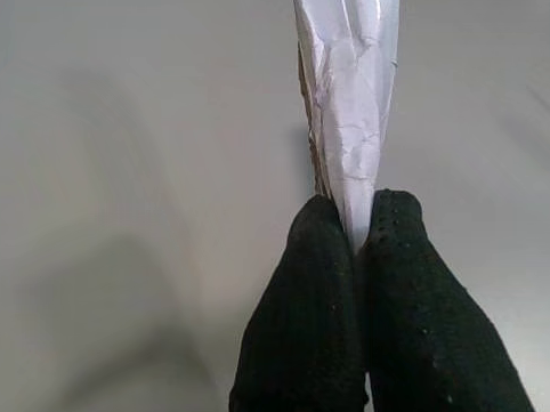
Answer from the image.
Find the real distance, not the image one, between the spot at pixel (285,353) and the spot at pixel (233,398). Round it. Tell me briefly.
About 1 centimeter.

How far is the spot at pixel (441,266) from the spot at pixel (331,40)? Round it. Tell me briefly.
roughly 5 centimeters

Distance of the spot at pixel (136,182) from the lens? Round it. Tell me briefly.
Estimated at 19 centimeters.

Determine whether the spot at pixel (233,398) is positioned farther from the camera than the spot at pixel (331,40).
No

